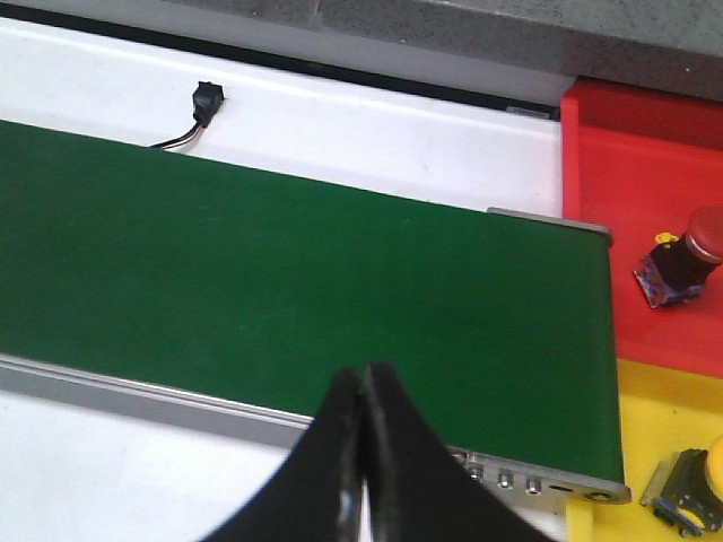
how far from the yellow plastic tray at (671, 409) are the gripper tips right now
(Unit: centimetres)
Answer: 31.9
Is the red button on the left or right of the gripper as seen in the photo?
Answer: right
